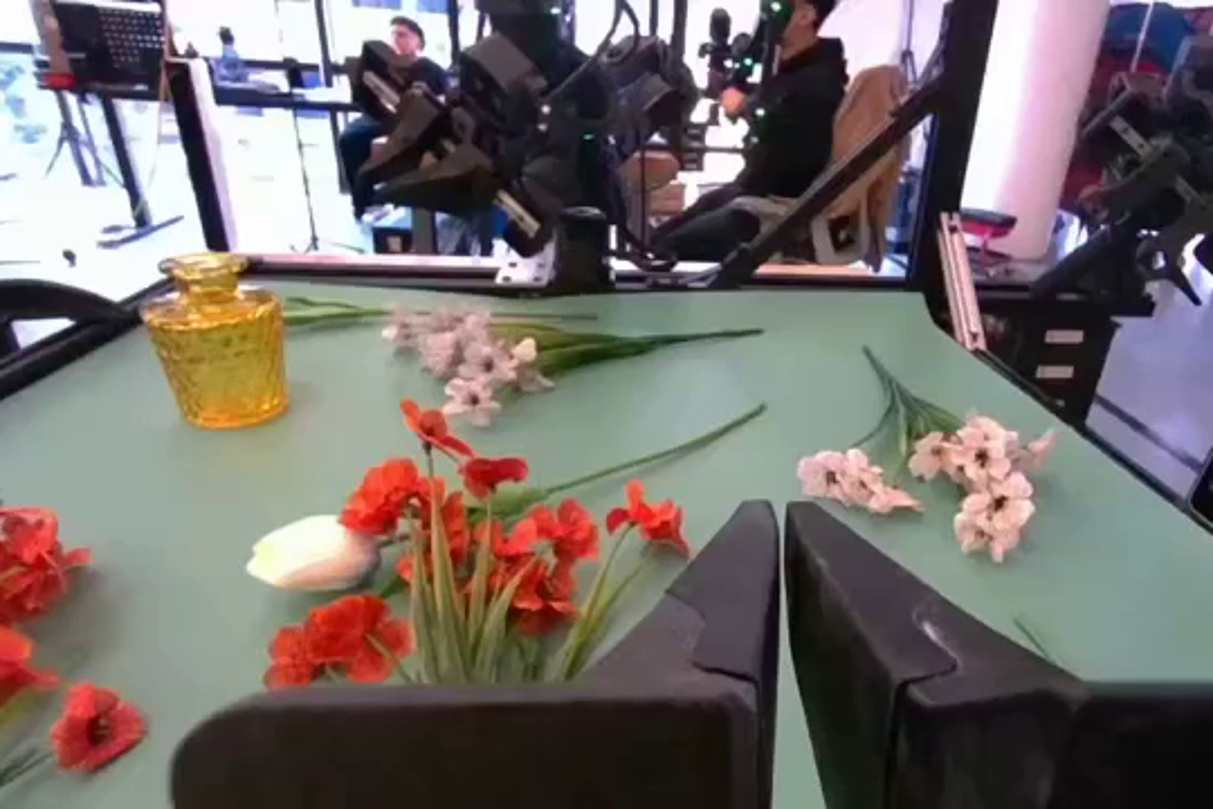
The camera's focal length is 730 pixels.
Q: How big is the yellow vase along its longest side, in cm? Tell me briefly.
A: Looks like 10.7 centimetres.
